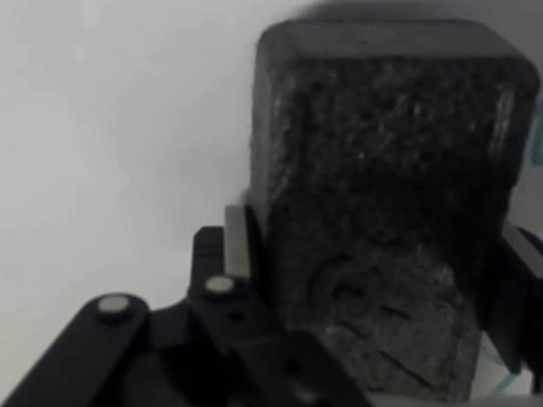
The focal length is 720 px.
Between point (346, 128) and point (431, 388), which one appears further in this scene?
point (431, 388)

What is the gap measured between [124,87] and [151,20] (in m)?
0.017

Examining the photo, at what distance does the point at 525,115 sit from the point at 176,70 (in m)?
0.077

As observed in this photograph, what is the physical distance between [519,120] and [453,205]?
0.020 meters

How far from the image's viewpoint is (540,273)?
0.452 feet

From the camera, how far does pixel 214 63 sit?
0.166 m

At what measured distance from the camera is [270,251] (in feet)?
0.471

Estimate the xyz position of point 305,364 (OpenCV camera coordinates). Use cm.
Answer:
(0.4, 2.2, 9.9)

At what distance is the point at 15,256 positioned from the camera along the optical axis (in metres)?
0.175

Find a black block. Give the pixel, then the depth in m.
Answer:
(392,133), 0.135 m

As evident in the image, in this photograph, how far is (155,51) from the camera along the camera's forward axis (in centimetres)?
16.1

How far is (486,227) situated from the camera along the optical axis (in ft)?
0.473

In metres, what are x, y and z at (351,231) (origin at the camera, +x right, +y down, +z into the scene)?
(0.016, 0.005, 0.142)

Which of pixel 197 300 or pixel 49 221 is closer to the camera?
pixel 197 300

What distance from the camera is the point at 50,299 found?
0.597 ft

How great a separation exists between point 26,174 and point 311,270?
0.073 meters

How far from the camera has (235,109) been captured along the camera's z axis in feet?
0.560

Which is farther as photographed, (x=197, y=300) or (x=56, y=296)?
(x=56, y=296)
